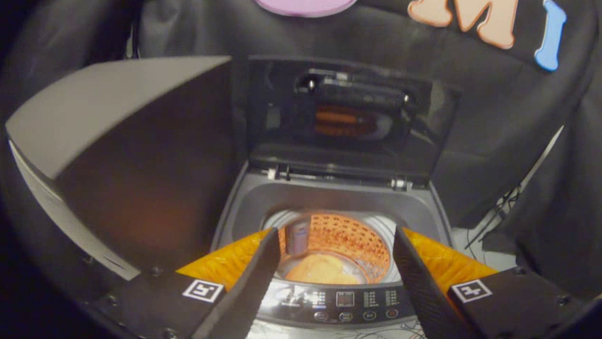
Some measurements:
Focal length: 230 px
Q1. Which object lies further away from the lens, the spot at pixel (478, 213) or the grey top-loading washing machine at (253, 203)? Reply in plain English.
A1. Ranking the spot at pixel (478, 213) and the grey top-loading washing machine at (253, 203) by depth, the farther comes out as the spot at pixel (478, 213).

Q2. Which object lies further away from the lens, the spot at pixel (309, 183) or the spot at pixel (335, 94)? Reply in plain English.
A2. Ranking the spot at pixel (309, 183) and the spot at pixel (335, 94) by depth, the farther comes out as the spot at pixel (309, 183).

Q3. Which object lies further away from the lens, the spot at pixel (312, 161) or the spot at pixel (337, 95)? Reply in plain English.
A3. Ranking the spot at pixel (312, 161) and the spot at pixel (337, 95) by depth, the farther comes out as the spot at pixel (312, 161).

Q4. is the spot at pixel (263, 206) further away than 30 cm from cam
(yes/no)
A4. yes

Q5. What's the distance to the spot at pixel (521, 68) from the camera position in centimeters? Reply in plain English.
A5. In camera coordinates, the spot at pixel (521, 68) has a depth of 36.8 cm.

